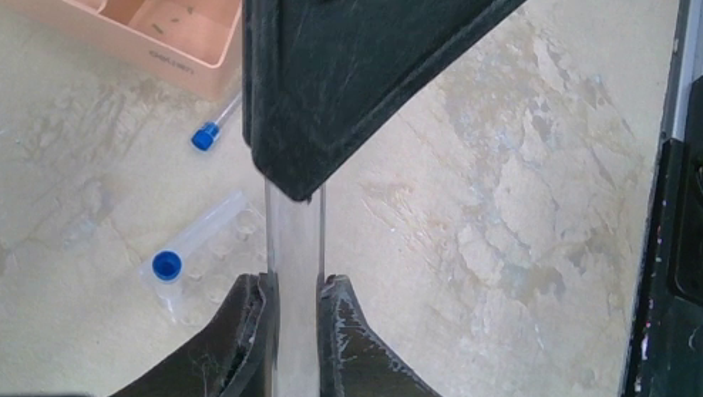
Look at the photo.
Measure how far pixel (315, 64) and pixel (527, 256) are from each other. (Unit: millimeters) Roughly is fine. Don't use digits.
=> three hundred fifty-two millimetres
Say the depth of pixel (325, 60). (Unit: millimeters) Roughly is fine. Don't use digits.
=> one hundred five millimetres
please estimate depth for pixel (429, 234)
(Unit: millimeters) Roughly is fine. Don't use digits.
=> four hundred sixteen millimetres
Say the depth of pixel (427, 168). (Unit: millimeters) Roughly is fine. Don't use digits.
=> four hundred thirty-five millimetres
